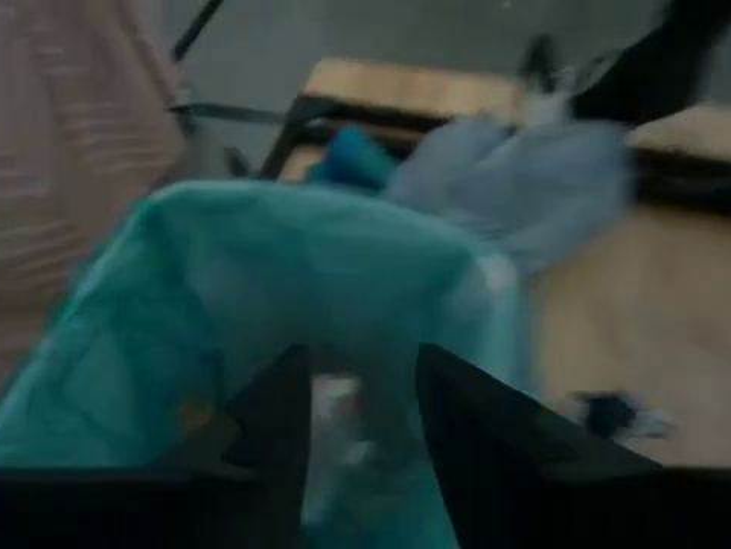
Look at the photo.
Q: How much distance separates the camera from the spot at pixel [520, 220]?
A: Maybe 489 mm.
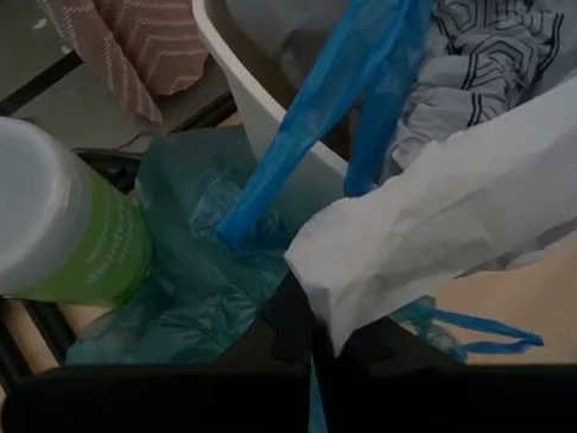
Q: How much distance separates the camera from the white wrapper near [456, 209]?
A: Maybe 78 mm.
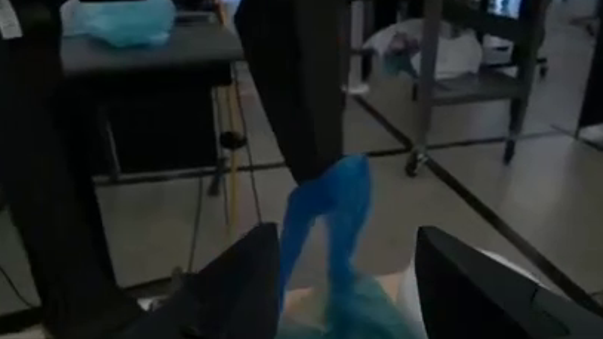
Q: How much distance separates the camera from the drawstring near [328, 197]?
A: Maybe 111 mm.
